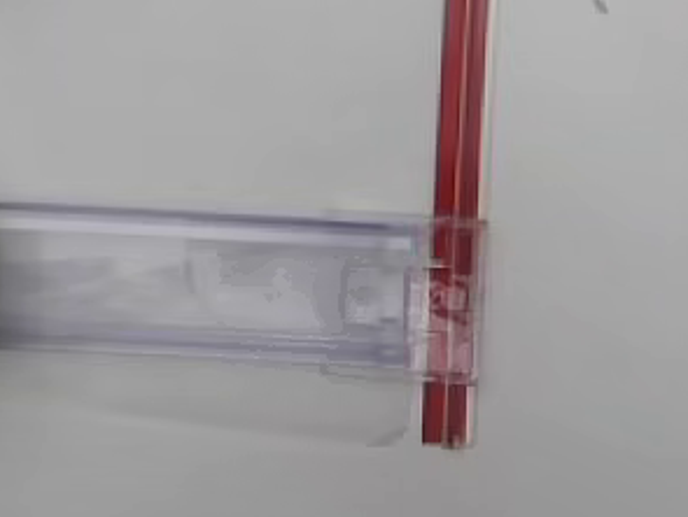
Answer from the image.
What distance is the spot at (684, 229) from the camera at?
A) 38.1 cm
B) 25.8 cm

B

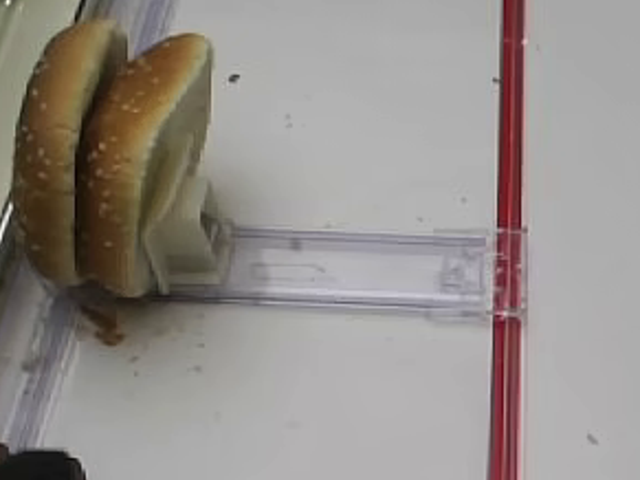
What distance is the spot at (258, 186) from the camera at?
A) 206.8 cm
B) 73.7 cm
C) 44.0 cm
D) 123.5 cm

C

